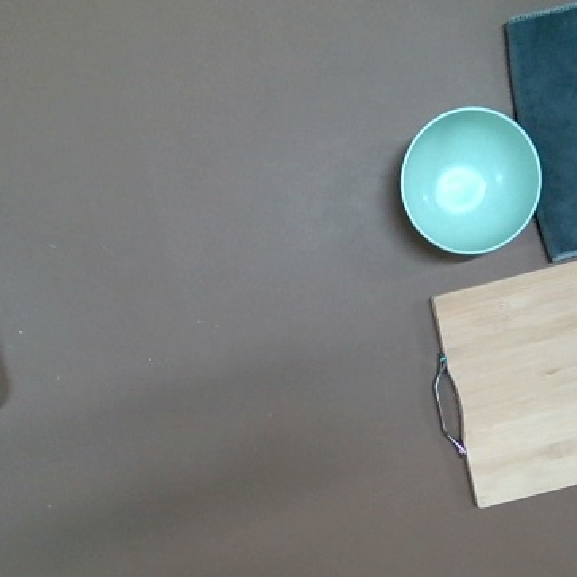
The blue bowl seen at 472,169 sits 60.8 cm from the camera.
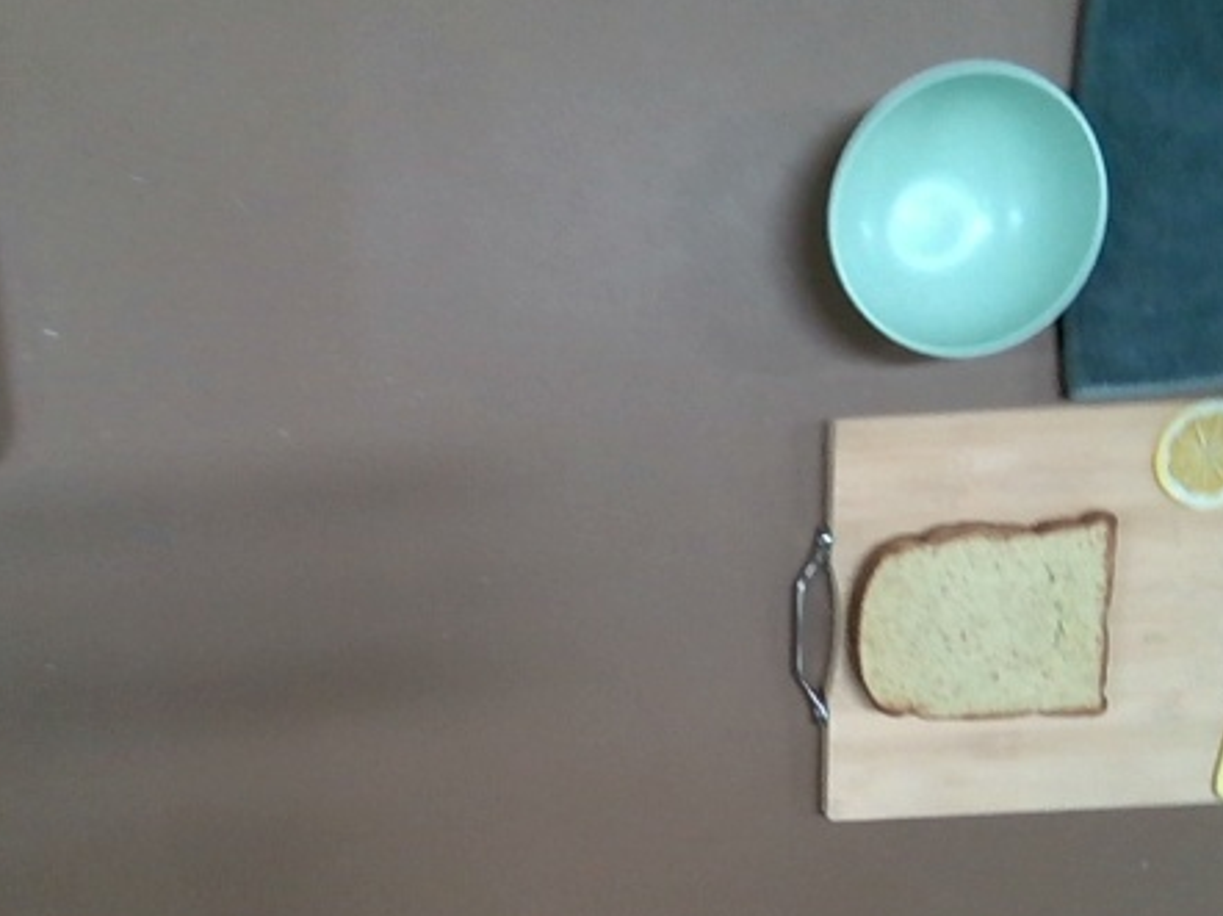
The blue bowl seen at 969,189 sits 54.4 cm from the camera.
